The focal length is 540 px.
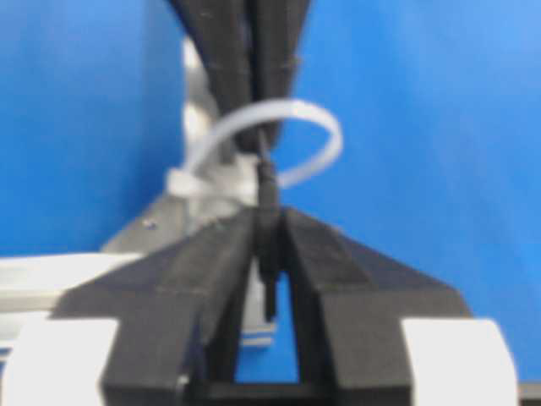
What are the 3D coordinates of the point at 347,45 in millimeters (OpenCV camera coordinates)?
(42, -75, 262)

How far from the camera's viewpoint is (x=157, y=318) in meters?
0.070

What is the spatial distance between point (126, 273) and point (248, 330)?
0.281 feet

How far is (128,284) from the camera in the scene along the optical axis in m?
0.079

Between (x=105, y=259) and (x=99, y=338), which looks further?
(x=105, y=259)

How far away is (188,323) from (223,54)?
0.099m

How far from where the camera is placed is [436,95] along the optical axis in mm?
251

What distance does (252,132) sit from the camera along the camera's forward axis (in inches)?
6.47

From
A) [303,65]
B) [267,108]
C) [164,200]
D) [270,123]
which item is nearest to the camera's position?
[267,108]

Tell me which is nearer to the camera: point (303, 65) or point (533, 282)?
point (533, 282)

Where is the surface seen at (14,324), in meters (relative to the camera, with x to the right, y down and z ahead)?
(-0.071, 0.036, 0.154)

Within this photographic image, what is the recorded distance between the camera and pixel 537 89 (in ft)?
0.843

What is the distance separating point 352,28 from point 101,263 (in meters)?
0.174

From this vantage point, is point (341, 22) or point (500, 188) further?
point (341, 22)

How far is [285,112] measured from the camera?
0.138 meters

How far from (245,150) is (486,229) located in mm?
110

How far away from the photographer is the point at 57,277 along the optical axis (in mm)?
159

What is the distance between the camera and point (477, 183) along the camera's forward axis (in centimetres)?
22.9

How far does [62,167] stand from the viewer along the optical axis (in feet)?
0.719

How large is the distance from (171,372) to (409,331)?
3.0 centimetres

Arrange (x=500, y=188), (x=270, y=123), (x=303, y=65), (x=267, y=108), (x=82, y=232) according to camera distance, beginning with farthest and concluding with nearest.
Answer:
(x=303, y=65) → (x=500, y=188) → (x=82, y=232) → (x=270, y=123) → (x=267, y=108)

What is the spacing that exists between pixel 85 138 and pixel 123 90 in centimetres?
2.9

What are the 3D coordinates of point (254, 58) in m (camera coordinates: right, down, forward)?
(-0.002, -0.043, 0.163)
